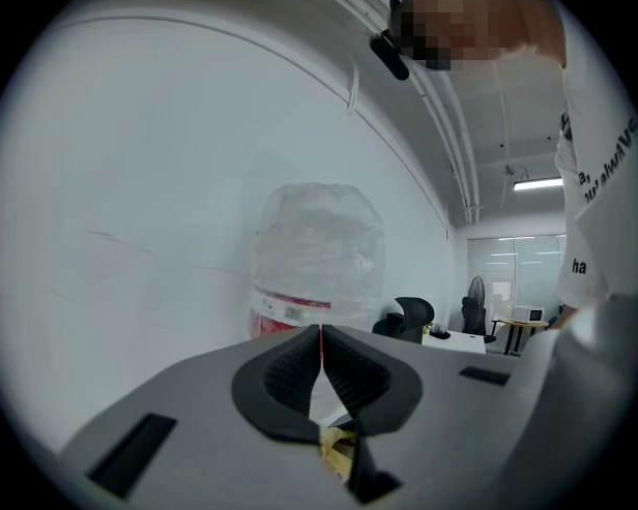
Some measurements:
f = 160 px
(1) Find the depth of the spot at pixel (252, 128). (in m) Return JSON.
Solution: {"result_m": 0.357}
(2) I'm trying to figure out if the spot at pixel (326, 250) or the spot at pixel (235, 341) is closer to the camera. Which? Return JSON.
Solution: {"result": "spot at pixel (326, 250)"}
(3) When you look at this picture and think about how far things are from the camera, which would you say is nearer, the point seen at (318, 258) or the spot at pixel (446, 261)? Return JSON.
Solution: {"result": "point seen at (318, 258)"}
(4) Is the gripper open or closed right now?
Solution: The gripper looks closed, with its finger tips touching.
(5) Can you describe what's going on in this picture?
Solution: A wide-angle view looks past a gripper with black textured fingers toward a translucent, plastic-looking object with a red and white band, set against a white wall. A person's arm in a white sleeve with black lettering reaches in from the right. Behind are office chairs, desks, a fan and glass panels with ceiling pipes overhead.
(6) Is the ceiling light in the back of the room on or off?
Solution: On
